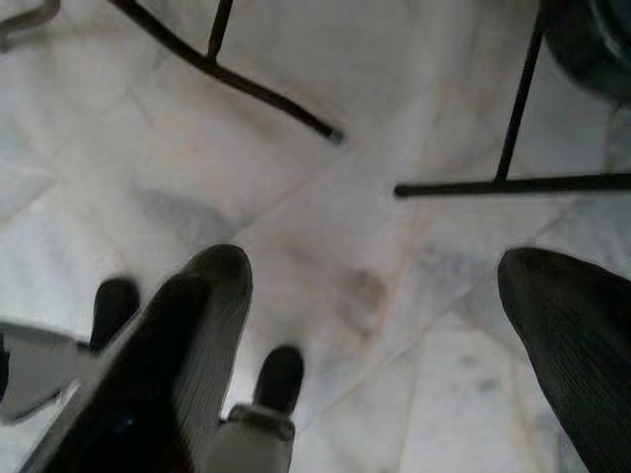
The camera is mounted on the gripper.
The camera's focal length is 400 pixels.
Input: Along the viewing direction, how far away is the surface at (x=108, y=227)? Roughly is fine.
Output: 27 inches.
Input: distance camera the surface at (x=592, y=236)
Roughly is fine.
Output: 27 inches.
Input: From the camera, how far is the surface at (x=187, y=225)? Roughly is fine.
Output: 27 inches.
